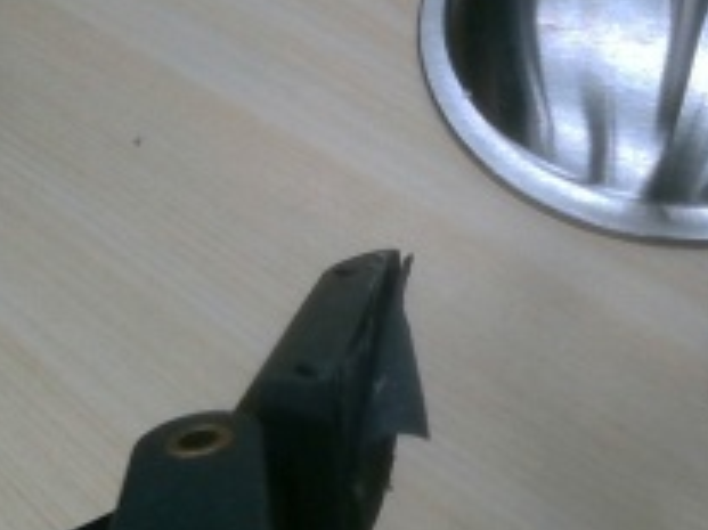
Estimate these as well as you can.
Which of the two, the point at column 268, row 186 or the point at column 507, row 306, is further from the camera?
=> The point at column 268, row 186.
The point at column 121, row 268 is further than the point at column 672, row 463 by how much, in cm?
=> 6.0 cm.
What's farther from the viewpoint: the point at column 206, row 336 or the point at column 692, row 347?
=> The point at column 206, row 336.
